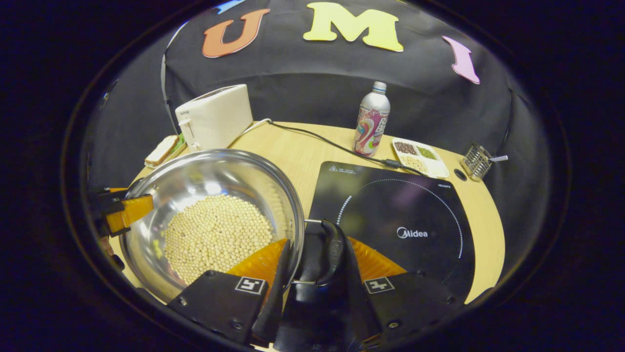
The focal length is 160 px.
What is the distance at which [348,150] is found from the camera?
0.371m

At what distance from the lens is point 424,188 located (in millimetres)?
219

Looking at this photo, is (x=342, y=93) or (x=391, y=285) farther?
(x=342, y=93)

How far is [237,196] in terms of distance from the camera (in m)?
0.225

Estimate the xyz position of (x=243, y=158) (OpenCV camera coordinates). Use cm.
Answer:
(-10.2, -3.5, 20.9)

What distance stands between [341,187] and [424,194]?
0.143 m

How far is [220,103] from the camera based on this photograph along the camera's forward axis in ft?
0.930

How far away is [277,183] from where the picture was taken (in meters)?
0.184

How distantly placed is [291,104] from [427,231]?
60.5 cm

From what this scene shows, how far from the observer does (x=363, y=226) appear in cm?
17.6

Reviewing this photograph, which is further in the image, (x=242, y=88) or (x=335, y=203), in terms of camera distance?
(x=242, y=88)

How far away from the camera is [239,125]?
39.7 centimetres

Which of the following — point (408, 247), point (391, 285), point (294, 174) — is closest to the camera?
point (391, 285)

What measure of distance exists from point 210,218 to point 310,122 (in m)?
0.534

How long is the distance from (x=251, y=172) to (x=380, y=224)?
191 mm

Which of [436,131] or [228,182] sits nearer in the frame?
[228,182]

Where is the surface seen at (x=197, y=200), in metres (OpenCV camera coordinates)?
(-0.195, 0.039, 0.209)

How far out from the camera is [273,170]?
0.188 meters

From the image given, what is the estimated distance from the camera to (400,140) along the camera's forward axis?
1.366ft

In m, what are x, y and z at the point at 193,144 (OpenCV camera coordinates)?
(-0.305, -0.099, 0.300)

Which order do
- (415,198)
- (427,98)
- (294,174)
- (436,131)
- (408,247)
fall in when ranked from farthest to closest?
(436,131)
(427,98)
(294,174)
(415,198)
(408,247)

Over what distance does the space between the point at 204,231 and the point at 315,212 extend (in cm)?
16.4

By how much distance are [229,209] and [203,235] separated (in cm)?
6.3
